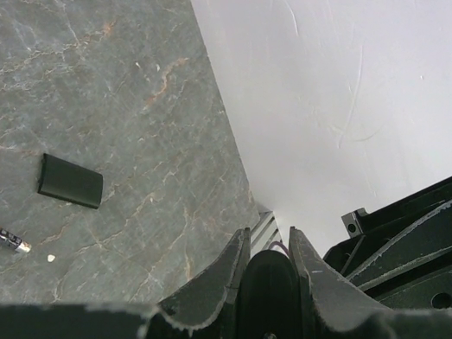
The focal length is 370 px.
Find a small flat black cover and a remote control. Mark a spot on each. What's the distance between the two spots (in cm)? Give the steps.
Small flat black cover: pixel (70, 180), depth ≈ 36.1 cm
Remote control: pixel (270, 320), depth ≈ 8.9 cm
Offset in the image plane ≈ 20.3 cm
Depth offset = 36.1 - 8.9 = 27.2 cm
Total distance = sqrt(offset in the image plane^2 + depth offset^2) = sqrt(20.3^2 + 27.2^2) = 33.9 cm
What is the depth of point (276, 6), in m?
0.70
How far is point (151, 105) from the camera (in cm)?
51.5
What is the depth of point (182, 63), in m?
0.62
